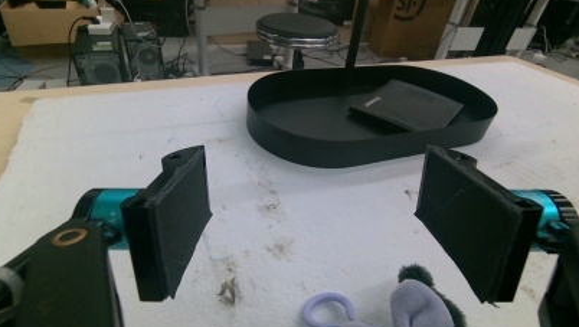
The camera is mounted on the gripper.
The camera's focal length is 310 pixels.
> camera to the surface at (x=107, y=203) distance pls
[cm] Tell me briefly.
Somewhere near 7.8 cm.
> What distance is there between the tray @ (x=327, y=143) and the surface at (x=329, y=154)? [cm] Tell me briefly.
Just about 1.2 cm.
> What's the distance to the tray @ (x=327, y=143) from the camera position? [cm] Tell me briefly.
Estimated at 26.8 cm.
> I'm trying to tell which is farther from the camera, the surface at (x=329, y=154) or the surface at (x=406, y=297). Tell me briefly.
the surface at (x=329, y=154)
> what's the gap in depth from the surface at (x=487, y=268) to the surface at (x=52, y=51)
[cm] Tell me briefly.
About 196.3 cm.
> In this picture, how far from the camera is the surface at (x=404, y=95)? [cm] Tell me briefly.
Approximately 39.1 cm.
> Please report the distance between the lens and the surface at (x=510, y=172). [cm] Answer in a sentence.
Its depth is about 30.8 cm.
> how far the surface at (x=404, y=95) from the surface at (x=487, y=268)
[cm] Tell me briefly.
About 34.7 cm, straight-line.
